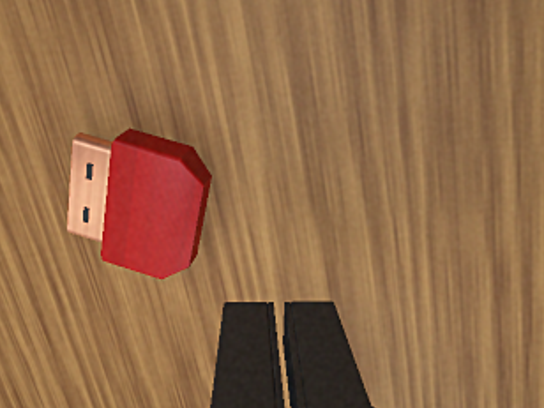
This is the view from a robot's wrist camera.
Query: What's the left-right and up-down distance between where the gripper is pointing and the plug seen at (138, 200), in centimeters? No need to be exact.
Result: 3 cm to the left and 2 cm up
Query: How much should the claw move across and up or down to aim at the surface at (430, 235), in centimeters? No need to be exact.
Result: 4 cm to the right and 2 cm up
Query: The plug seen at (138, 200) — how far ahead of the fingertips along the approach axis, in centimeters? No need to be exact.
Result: about 2 cm
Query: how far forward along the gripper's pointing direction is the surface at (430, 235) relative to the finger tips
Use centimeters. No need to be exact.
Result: about 1 cm
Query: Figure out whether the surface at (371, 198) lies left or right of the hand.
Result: right
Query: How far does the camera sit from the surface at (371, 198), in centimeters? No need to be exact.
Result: about 14 cm
